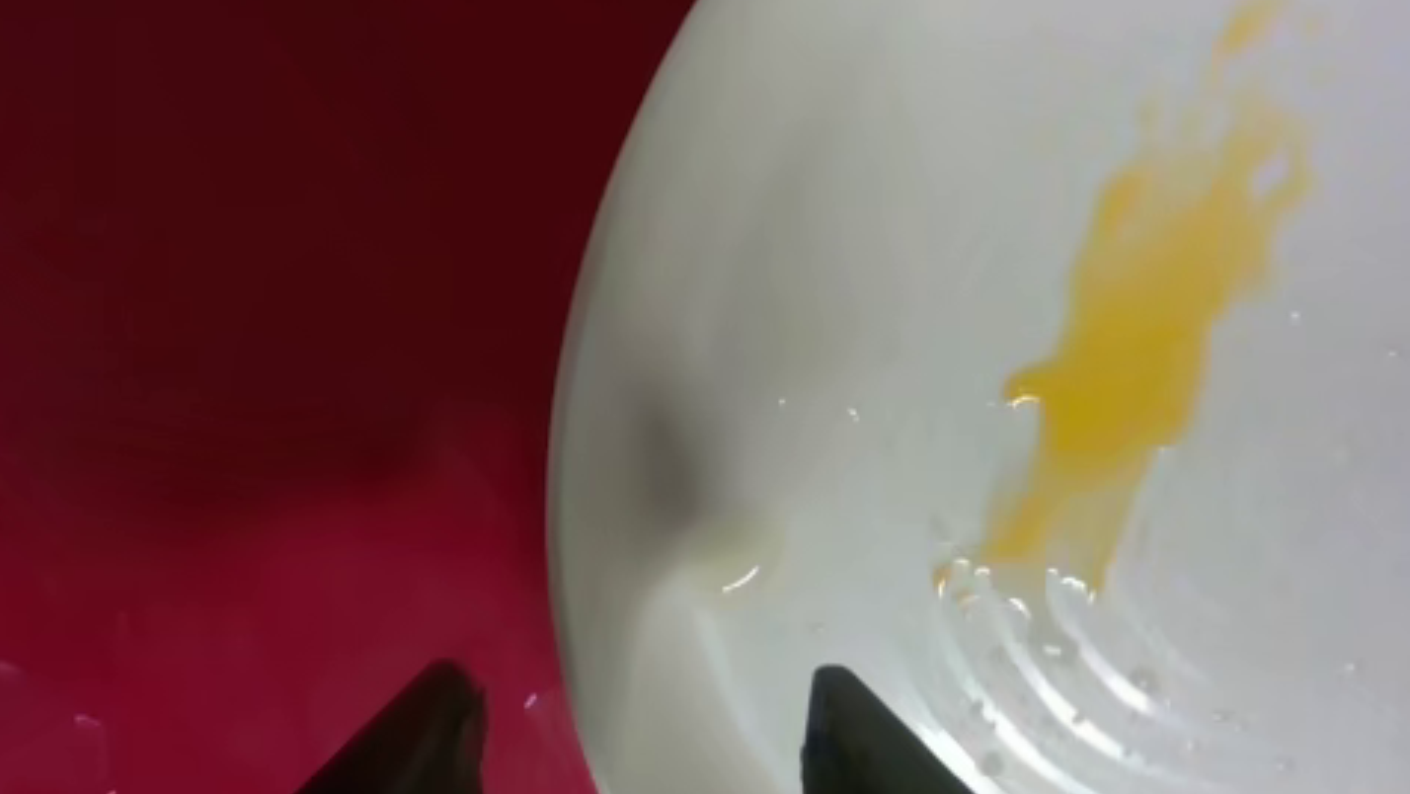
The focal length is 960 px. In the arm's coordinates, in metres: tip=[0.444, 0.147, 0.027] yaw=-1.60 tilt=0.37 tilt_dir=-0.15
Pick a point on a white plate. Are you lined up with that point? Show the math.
White plate: at (1298, 727)
Where the gripper would land: (627, 658)
Offset right in the image ~ 0.085 m
Offset up in the image ~ -0.014 m
Image right, in the arm's axes = (cos(yaw), sin(yaw)) = (cos(-1.60), sin(-1.60)) = (-0.029, -1.000)
Image up, in the arm's axes = (-sin(yaw), cos(yaw)) = (1.000, -0.029)
Move = offset right * image right + offset up * image up = 0.085 * (-0.029, -1.000) + (-0.014) * (1.000, -0.029) = (-0.016, -0.085) m
New position = tip + move = (0.444, 0.147) + (-0.016, -0.085) = (0.428, 0.062) m
Distance to move = sqrt((-0.016)**2 + (-0.085)**2) = 0.086 m
Lined up (within 0.02 m)? 0.086 >= 0.02, so no
